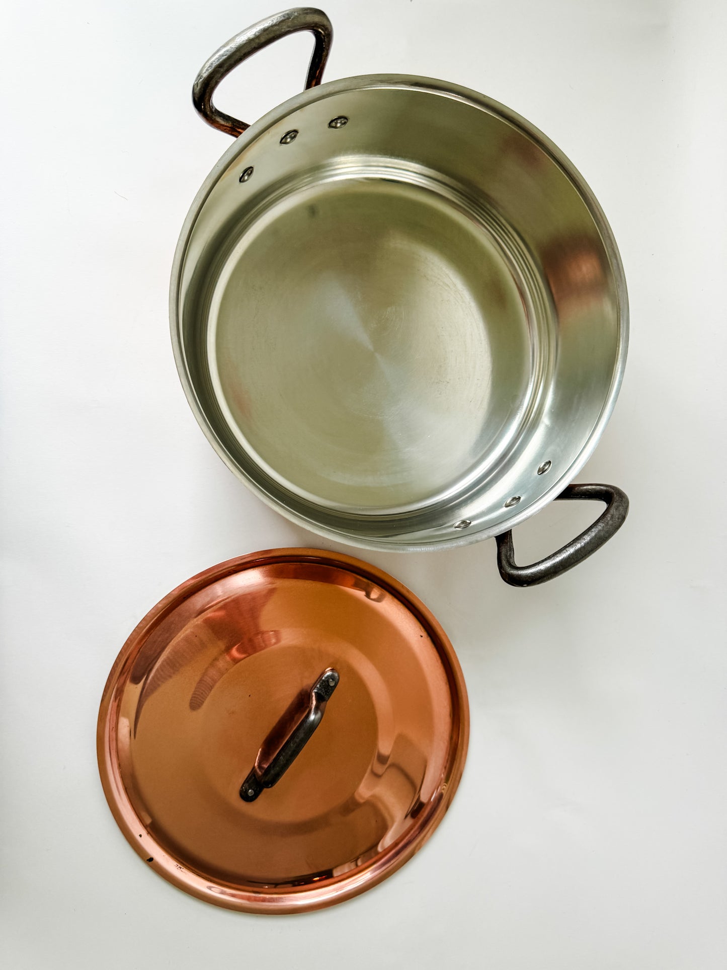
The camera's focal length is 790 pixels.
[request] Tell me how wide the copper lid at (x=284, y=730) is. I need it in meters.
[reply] about 0.237 meters
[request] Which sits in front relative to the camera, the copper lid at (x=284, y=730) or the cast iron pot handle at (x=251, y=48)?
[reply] the cast iron pot handle
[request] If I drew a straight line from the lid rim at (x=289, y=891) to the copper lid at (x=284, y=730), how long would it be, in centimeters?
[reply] about 11.3 centimeters
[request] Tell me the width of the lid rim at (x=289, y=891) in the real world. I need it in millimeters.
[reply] about 238 millimeters
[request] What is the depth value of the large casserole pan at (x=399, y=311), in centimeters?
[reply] about 49.9 centimeters
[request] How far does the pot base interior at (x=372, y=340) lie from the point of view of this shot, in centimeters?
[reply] about 49.4 centimeters
